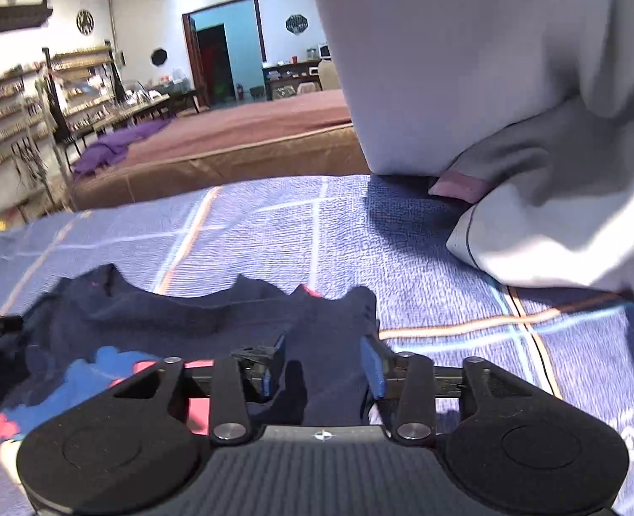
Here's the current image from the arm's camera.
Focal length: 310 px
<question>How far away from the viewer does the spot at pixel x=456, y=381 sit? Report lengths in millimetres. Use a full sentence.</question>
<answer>The distance from the camera to the spot at pixel x=456, y=381 is 80 mm.</answer>
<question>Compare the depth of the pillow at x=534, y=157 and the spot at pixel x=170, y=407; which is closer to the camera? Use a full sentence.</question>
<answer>Of the pillow at x=534, y=157 and the spot at pixel x=170, y=407, the camera is closer to the spot at pixel x=170, y=407.</answer>
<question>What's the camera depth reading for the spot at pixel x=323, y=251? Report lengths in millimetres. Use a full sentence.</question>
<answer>The spot at pixel x=323, y=251 lies at roughly 288 mm from the camera.</answer>
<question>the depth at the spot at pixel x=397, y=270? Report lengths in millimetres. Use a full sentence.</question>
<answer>Looking through the camera, the spot at pixel x=397, y=270 is about 258 mm away.</answer>
